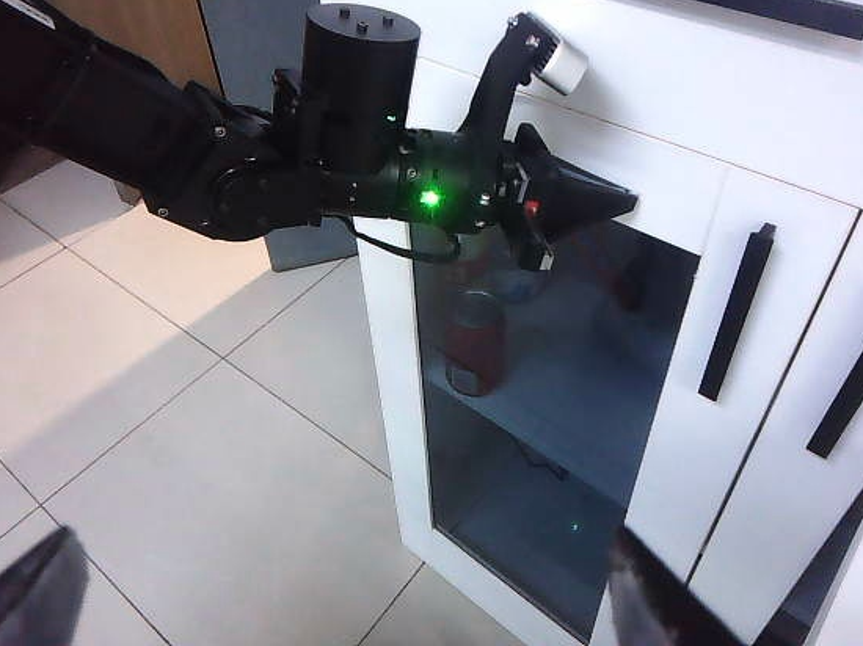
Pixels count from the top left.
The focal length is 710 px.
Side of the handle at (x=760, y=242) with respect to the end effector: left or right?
right
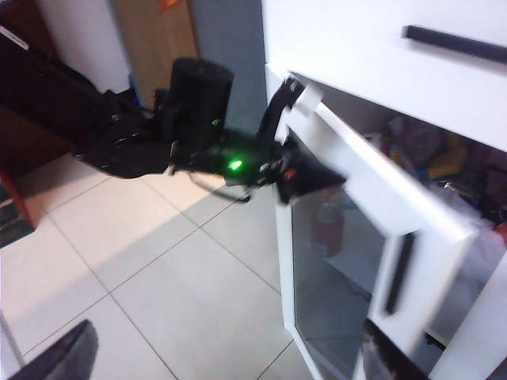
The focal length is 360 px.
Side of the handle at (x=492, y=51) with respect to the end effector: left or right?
right
